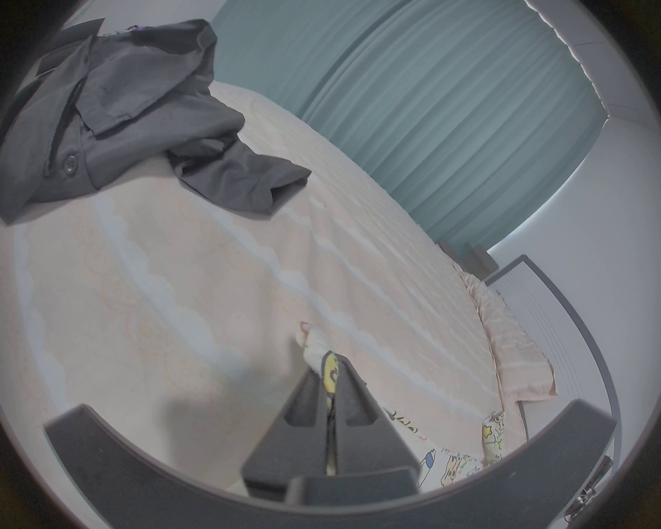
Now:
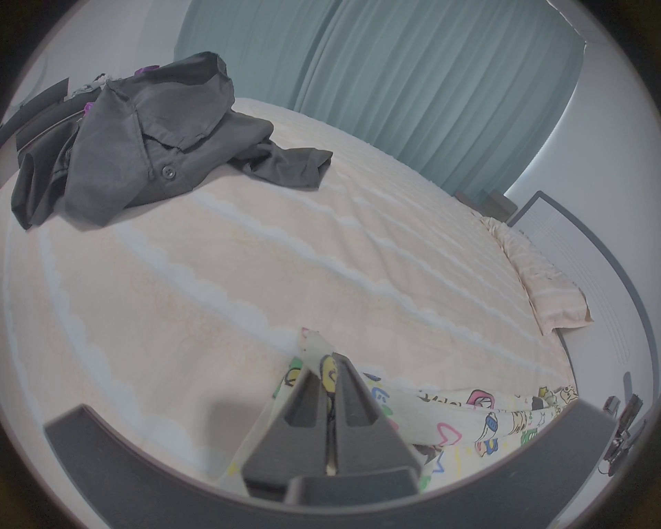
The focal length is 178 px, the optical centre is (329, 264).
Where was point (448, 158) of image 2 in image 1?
[441, 205]
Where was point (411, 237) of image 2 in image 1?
[382, 306]
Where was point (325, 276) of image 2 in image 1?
[210, 391]
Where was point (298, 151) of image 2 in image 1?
[268, 160]
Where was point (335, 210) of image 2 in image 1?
[278, 257]
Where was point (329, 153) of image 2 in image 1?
[307, 171]
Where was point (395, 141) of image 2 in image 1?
[393, 175]
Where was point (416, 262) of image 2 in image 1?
[377, 351]
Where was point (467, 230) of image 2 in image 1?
[446, 287]
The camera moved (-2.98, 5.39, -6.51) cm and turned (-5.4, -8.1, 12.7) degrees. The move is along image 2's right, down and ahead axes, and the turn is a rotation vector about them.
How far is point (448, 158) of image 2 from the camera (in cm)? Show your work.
Match in image 1: (441, 205)
Lens distortion: too large to triangulate
Estimated depth ~ 104.3 cm
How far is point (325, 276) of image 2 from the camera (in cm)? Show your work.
Match in image 1: (210, 391)
Lens distortion: too large to triangulate
Estimated depth ~ 14.1 cm
